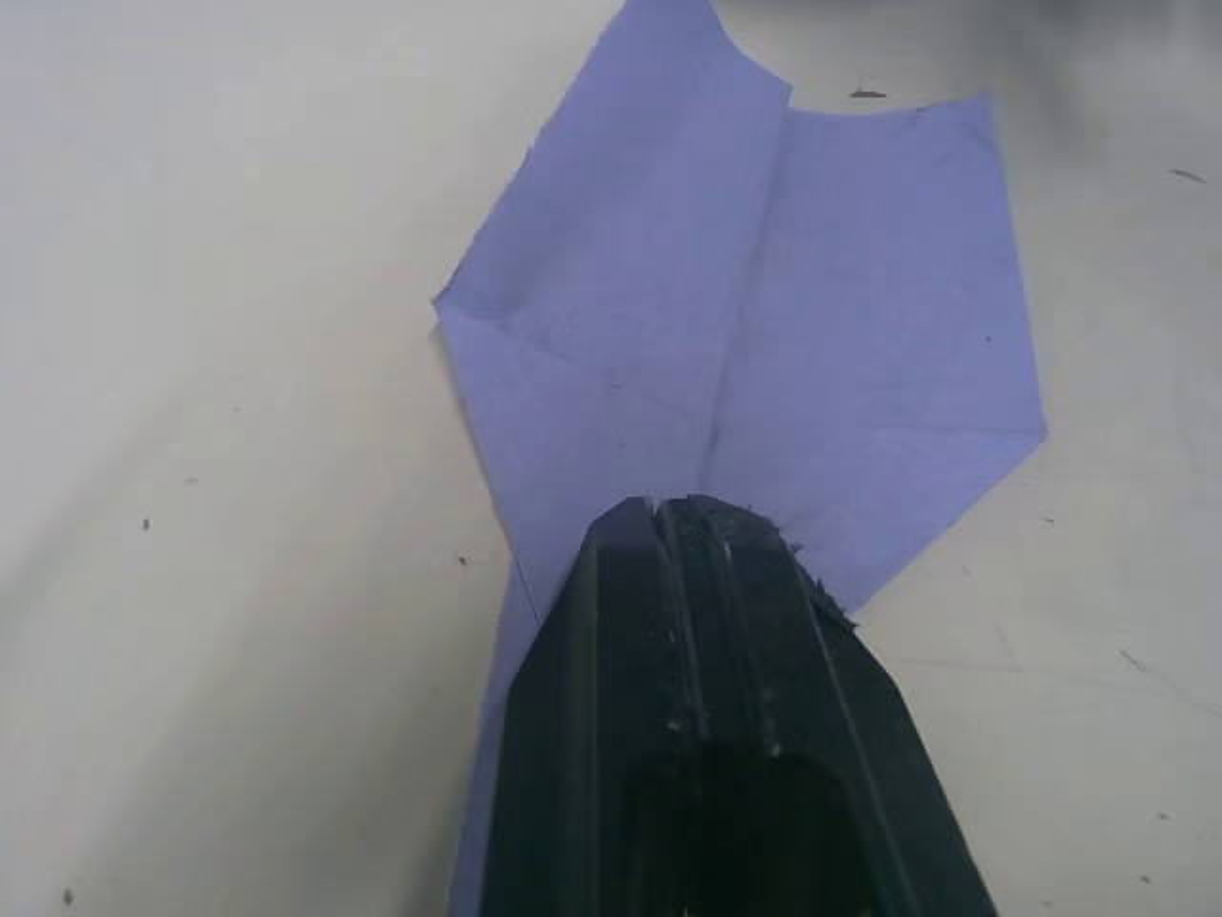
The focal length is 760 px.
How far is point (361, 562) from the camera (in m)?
0.10
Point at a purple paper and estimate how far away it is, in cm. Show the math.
Pixel: (728, 295)
Edge pixels: (454, 368), (1021, 301)
Size in pixels = sqrt((1021 - 454)**2 + (368 - 301)**2) = 571 px
True size ~ 9.2 cm
Depth = focal length * true size / size in pixels = 760 * 9.2 / 571 = 12.2 cm
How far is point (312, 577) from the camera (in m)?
0.10
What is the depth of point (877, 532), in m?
0.10
